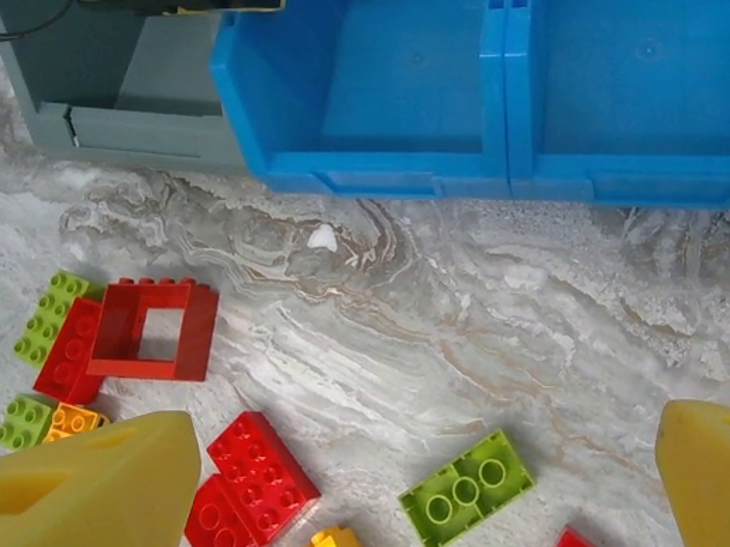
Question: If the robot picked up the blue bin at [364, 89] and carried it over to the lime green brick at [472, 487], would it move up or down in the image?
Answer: down

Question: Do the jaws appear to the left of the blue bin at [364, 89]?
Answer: no

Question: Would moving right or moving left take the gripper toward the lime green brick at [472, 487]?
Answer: right

